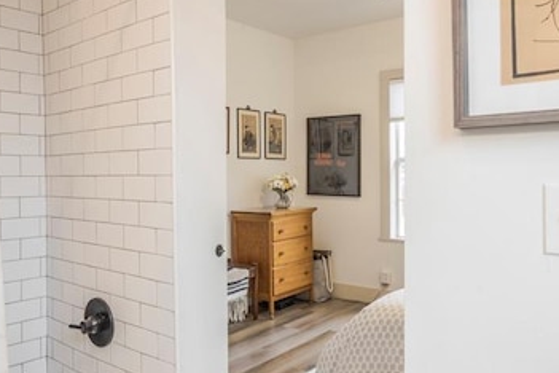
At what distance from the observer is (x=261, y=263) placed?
14.6 ft

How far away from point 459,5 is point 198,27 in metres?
0.81

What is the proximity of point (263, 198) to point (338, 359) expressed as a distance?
8.69 ft

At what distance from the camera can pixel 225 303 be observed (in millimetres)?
1639

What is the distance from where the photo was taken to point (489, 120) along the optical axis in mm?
919

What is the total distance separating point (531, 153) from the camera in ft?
2.99

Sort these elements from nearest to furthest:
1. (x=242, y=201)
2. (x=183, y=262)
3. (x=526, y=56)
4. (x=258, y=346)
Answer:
(x=526, y=56)
(x=183, y=262)
(x=258, y=346)
(x=242, y=201)

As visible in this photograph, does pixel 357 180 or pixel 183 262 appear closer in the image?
pixel 183 262

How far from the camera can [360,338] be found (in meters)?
2.42

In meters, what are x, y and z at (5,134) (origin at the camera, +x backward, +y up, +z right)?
(-1.69, 0.19, -0.99)

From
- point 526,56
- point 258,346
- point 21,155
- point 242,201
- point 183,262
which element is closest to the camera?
point 526,56

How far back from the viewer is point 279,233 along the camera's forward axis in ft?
14.8

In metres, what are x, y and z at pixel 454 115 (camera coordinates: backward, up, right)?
(-0.96, 0.13, 0.31)

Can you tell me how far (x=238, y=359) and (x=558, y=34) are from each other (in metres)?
3.06

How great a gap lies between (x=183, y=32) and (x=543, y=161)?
98 centimetres

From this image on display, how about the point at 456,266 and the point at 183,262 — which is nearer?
the point at 456,266

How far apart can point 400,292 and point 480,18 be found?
200cm

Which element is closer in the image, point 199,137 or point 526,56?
point 526,56

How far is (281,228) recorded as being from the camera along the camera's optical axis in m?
4.52

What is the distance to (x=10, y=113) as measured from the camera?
1702mm

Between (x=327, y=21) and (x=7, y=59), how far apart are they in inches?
140

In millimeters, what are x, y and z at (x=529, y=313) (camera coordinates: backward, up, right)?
(-922, -214, 415)

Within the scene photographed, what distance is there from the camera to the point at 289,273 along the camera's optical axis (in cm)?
465
